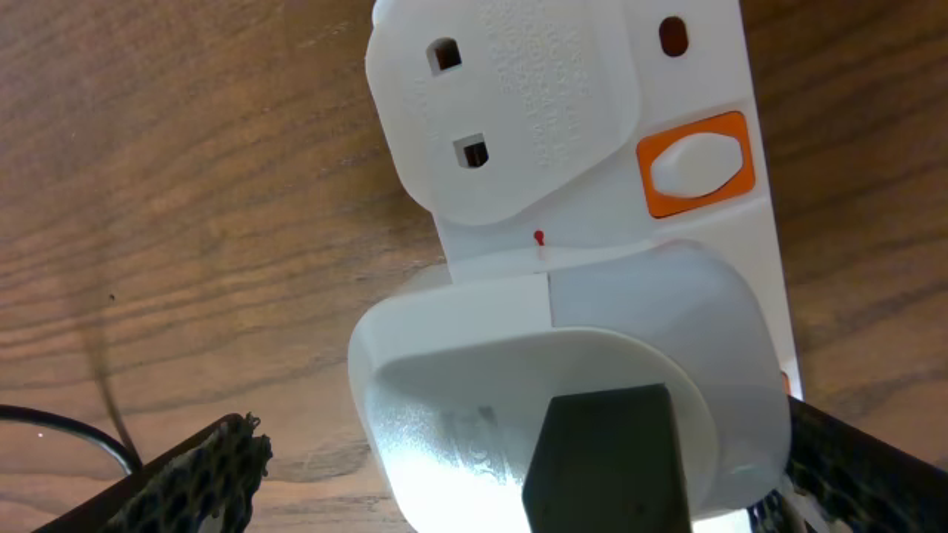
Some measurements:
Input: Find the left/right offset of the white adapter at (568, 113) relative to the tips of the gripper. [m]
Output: Estimate: 0.018 m to the right.
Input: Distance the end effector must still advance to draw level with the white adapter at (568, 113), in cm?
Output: Around 1.9 cm to go.
